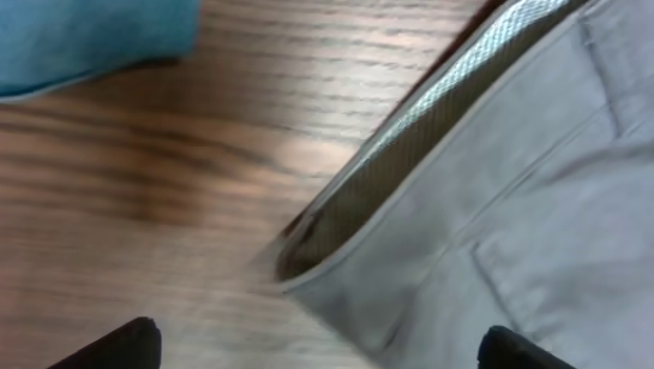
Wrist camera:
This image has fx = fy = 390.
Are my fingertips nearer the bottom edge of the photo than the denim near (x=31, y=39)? Yes.
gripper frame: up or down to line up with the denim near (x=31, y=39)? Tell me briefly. Go up.
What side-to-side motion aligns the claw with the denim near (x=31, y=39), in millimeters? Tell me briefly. About 70 millimetres to the left.
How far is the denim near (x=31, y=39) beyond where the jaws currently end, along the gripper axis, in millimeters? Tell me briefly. Roughly 30 millimetres.
